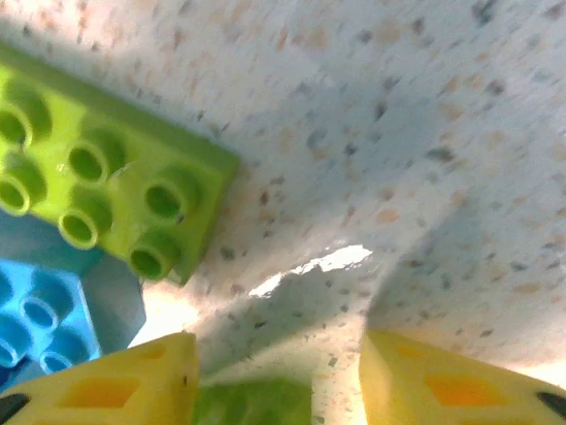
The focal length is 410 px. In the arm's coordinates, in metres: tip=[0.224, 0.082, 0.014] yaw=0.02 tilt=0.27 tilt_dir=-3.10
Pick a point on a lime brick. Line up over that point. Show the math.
Lime brick: at (251, 410)
Spot straight below the gripper: (286, 328)
Gap right in the picture: about -0.009 m
Gap up in the picture: about -0.026 m
Picture right, in the arm's axes = (cos(yaw), sin(yaw)) = (cos(0.02), sin(0.02)) = (1.000, 0.020)
Picture up, in the arm's axes = (-sin(yaw), cos(yaw)) = (-0.020, 1.000)
Move = gap right * picture right + gap up * picture up = -0.009 * (1.000, 0.020) + (-0.026) * (-0.020, 1.000) = (-0.008, -0.026) m
Target = tip + move = (0.224, 0.082) + (-0.008, -0.026) = (0.216, 0.056) m
Distance to move = sqrt((-0.008)^2 + (-0.026)^2) = 0.027 m
Already lined up (within 0.02 m)? 0.027 >= 0.02, so no
